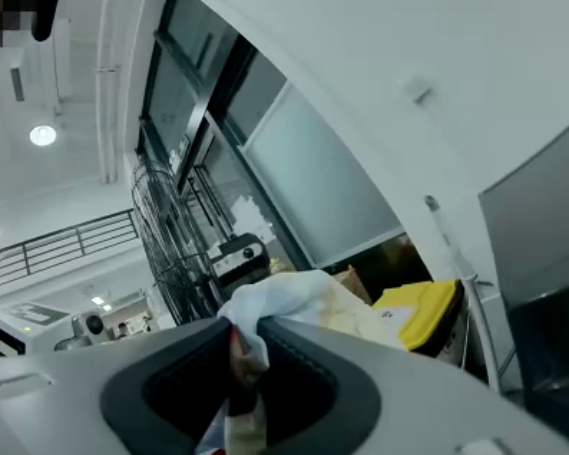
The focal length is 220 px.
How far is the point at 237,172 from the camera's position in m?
1.976

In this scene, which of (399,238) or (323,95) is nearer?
(323,95)

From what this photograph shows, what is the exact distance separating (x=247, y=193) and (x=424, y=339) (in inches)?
67.48

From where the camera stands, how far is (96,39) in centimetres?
189.3

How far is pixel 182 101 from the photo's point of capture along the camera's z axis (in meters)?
2.355

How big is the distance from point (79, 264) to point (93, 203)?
4.811 feet

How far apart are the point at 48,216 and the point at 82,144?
173.6 centimetres

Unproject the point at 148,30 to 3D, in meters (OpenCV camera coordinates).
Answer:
(-1.819, -2.791, 1.982)

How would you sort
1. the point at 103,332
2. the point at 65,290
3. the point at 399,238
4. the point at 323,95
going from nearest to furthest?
the point at 103,332 < the point at 323,95 < the point at 399,238 < the point at 65,290

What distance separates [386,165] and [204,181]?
2.047 metres

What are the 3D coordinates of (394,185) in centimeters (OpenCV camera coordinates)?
(46.4, -16.7, 86.8)

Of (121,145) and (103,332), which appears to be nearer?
(103,332)

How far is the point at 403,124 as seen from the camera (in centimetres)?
76.1

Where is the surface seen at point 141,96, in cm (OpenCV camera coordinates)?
(-242.3, -227.4, 286.1)

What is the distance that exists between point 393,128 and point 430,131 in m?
0.144

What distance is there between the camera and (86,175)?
149.02 inches

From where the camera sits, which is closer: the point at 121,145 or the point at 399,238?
the point at 399,238

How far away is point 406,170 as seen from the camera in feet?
2.680

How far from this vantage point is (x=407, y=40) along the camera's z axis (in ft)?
2.015

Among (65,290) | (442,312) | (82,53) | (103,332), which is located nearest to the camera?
(103,332)

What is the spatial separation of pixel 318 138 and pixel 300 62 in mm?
534

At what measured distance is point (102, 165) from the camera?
3716 millimetres

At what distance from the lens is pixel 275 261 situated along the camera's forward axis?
1.462 metres
